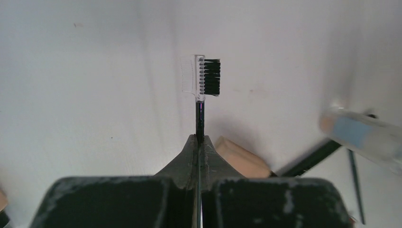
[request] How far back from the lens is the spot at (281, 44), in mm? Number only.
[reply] 220
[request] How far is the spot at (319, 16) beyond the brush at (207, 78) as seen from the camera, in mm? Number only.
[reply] 92
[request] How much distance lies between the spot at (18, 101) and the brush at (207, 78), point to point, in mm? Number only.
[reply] 196
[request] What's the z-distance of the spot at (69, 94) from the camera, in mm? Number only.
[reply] 202
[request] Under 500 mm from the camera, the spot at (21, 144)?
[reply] Yes
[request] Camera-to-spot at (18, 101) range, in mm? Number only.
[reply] 196
